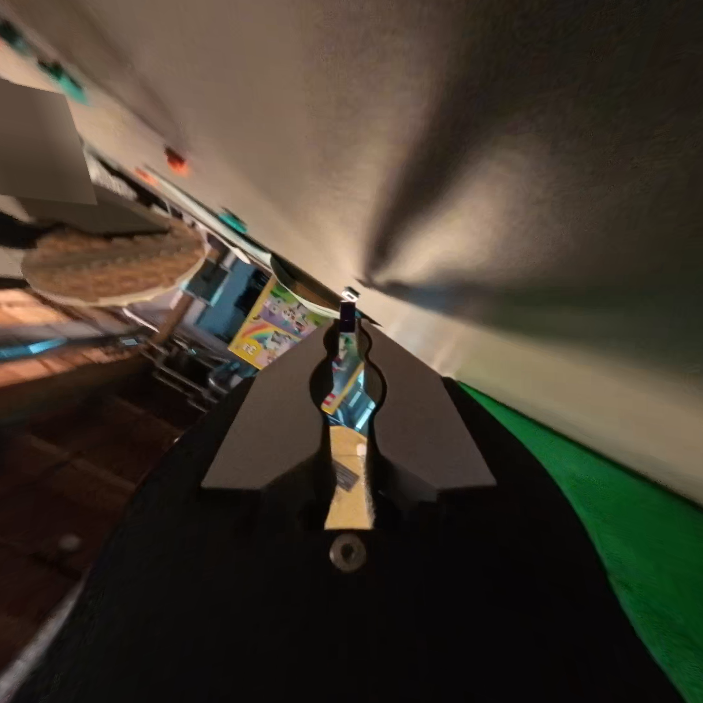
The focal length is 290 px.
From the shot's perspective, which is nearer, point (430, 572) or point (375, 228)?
point (430, 572)

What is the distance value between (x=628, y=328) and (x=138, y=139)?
0.718 ft

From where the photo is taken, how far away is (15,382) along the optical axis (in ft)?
9.173

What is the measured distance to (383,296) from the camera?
5.50 inches

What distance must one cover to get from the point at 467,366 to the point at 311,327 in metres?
0.313

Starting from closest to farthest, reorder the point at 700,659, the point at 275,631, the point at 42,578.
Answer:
the point at 275,631 → the point at 700,659 → the point at 42,578

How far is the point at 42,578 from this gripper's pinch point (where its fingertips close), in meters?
3.438

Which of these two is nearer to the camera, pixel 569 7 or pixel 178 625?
pixel 569 7

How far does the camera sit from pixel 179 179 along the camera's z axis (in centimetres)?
19.4

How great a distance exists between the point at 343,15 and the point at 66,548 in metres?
3.549

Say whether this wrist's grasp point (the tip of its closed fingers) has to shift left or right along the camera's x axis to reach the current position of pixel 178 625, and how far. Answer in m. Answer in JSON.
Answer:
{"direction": "left", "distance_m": 0.025}

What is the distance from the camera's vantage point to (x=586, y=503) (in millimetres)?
169

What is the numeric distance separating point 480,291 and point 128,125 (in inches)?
6.98

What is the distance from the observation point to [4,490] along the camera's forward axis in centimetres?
249.6

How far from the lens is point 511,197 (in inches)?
1.40

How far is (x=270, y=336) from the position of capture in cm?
45.6

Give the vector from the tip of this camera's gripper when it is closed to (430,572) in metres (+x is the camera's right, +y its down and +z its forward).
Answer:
(0.013, 0.051, -0.104)

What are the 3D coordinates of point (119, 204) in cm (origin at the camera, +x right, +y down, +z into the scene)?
(-9.9, -6.3, 12.5)

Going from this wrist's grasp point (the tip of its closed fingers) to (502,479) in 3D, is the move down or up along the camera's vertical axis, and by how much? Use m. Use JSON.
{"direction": "down", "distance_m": 0.044}

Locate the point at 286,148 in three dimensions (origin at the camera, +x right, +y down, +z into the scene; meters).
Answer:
(-0.013, -0.041, 0.060)

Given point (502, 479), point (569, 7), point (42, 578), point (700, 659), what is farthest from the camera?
point (42, 578)

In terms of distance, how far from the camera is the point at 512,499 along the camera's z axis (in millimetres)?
62

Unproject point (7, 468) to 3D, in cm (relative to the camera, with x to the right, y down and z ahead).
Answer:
(-307.4, 104.5, 263.6)

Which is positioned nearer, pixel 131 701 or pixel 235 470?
pixel 131 701

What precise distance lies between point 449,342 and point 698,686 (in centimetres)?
16.0

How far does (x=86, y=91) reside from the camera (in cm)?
12.7

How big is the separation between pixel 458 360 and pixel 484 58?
16.7 centimetres
